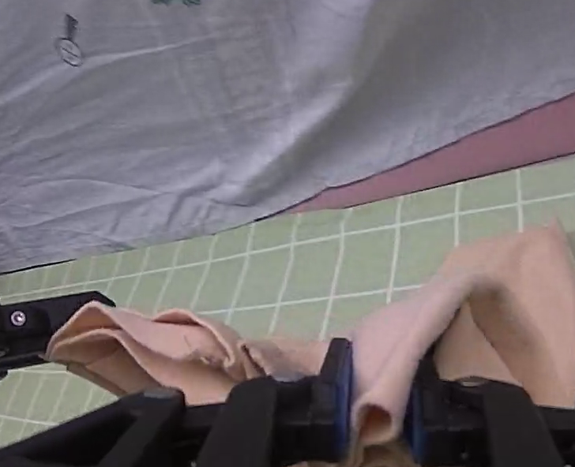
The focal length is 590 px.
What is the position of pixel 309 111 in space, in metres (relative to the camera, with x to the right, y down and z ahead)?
(0.013, -0.075, 0.357)

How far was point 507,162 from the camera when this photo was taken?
0.332 metres

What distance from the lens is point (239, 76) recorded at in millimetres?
357

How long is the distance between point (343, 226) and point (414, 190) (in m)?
0.051

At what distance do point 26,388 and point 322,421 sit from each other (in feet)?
1.441

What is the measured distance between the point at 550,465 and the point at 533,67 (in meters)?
0.287

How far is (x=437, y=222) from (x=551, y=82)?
106 mm

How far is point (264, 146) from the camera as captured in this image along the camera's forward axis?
39.1cm

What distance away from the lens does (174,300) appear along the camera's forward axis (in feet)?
1.382

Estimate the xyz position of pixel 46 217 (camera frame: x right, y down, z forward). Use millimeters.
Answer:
(-241, -14, 552)

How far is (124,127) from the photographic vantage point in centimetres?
43.4

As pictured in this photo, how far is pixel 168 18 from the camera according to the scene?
1.103ft

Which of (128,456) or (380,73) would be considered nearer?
(128,456)

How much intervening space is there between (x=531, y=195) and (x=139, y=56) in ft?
0.857

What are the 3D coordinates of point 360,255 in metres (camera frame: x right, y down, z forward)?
(0.044, 0.014, 0.352)

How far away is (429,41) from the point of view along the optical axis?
1.017 feet

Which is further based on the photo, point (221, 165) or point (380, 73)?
point (221, 165)

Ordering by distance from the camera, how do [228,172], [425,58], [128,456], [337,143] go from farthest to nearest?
[228,172] > [337,143] > [425,58] > [128,456]

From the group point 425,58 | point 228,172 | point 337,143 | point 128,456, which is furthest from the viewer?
point 228,172

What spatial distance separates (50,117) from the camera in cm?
45.9

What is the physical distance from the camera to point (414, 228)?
1.124 ft

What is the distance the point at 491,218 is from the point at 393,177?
0.245 ft

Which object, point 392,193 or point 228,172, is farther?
point 228,172
